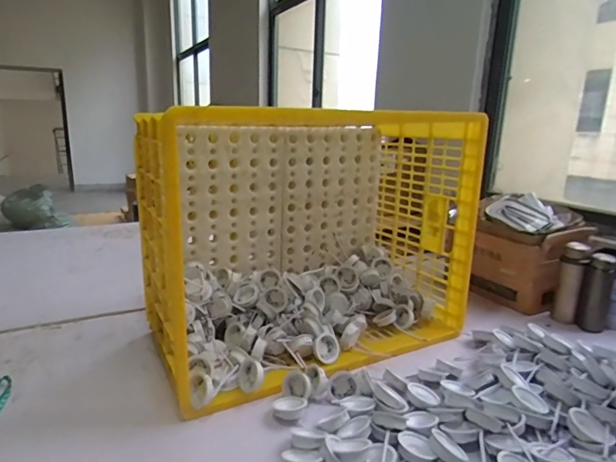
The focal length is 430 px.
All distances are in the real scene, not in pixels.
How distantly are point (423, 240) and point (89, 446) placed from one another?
1.029 metres

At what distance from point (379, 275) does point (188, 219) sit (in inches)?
24.24

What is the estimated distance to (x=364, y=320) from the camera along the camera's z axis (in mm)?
1198

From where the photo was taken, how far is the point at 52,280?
162.2 cm

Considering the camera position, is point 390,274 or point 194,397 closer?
point 194,397

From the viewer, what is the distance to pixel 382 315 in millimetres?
1258

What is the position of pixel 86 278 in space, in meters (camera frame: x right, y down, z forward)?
(-0.925, 0.199, 1.728)

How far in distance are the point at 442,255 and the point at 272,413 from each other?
703 millimetres

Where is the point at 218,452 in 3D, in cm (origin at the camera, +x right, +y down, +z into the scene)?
(-16.6, 40.7, 77.8)

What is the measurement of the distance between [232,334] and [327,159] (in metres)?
0.605

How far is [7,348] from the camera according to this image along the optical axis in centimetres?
110.4

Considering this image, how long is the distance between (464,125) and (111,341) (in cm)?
110.4

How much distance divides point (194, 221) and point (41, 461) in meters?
0.638

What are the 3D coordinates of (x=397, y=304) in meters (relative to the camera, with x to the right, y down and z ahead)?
(0.265, 0.219, 1.290)

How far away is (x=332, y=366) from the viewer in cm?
104.0

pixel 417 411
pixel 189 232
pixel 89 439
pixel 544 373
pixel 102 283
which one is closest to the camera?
pixel 89 439

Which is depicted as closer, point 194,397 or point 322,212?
point 194,397

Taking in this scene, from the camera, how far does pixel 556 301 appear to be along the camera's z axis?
141.6 cm

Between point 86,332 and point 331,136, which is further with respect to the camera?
point 331,136

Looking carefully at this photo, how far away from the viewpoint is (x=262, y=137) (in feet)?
3.955

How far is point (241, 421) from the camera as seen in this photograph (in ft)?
2.821

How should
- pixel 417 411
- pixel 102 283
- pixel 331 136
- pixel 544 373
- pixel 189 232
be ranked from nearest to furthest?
1. pixel 417 411
2. pixel 544 373
3. pixel 189 232
4. pixel 331 136
5. pixel 102 283

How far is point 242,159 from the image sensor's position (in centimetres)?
118.5
